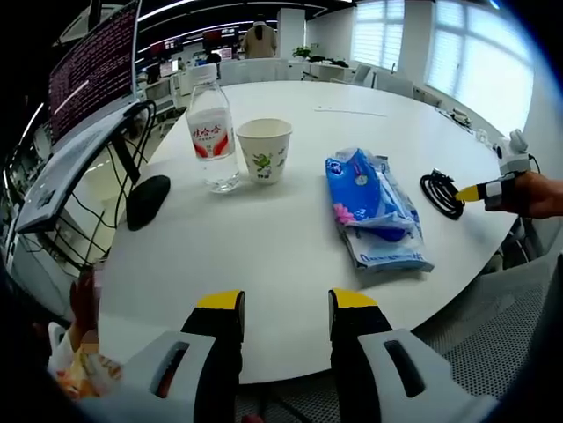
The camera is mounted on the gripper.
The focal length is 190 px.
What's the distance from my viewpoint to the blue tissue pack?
Approx. 0.200m

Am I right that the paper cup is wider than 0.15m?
No

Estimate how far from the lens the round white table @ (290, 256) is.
Approx. 0.195m

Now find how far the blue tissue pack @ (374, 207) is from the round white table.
Approx. 0.111m

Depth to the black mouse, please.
Approx. 0.218m

